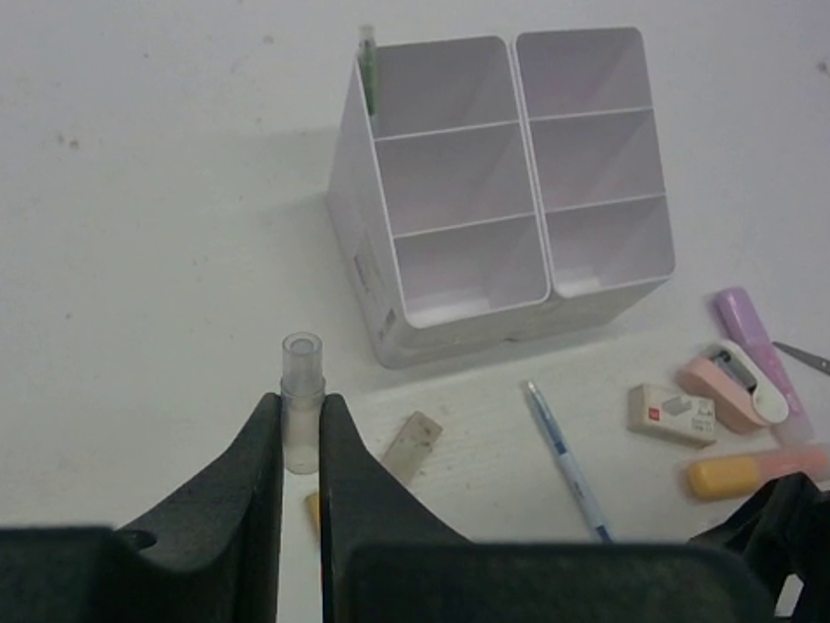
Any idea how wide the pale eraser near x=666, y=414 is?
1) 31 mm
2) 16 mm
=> 1) 31 mm
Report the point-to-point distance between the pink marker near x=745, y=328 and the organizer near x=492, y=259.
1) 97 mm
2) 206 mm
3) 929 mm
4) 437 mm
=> 2) 206 mm
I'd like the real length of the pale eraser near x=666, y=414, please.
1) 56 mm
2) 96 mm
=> 1) 56 mm
